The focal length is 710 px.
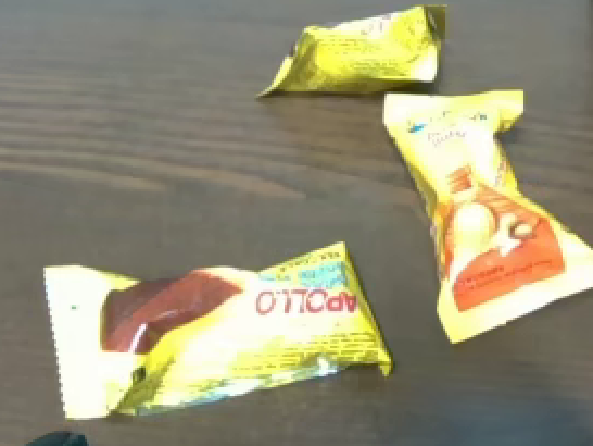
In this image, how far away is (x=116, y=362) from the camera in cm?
23.9

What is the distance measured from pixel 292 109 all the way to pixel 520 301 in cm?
16.2

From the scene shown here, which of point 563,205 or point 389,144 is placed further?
point 389,144

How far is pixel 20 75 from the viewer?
0.400 meters

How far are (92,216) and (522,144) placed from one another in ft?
0.666

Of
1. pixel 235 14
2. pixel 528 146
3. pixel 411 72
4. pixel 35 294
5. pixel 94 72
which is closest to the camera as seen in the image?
pixel 35 294

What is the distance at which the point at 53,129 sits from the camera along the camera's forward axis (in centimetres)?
36.6

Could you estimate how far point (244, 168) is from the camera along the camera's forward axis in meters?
0.338

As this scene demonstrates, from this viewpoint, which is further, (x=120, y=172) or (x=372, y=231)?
(x=120, y=172)

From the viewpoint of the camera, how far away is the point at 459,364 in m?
0.256

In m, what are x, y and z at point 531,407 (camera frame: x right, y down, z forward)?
(0.083, 0.066, 0.241)

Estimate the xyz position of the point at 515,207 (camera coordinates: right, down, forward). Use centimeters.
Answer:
(8.7, -0.6, 27.1)

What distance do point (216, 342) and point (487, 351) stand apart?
99mm

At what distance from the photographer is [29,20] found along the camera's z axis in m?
0.437

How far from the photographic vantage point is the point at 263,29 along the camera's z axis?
0.422m

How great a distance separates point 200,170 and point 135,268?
61 mm

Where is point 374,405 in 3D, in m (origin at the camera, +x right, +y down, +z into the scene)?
(0.028, 0.064, 0.247)

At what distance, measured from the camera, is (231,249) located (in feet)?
0.995

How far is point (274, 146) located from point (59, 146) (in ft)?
0.331

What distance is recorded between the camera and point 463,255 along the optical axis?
271 millimetres

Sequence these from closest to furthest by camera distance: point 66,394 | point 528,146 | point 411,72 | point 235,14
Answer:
point 66,394 < point 528,146 < point 411,72 < point 235,14

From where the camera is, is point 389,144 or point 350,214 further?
point 389,144

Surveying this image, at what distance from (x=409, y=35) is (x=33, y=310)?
0.216 meters
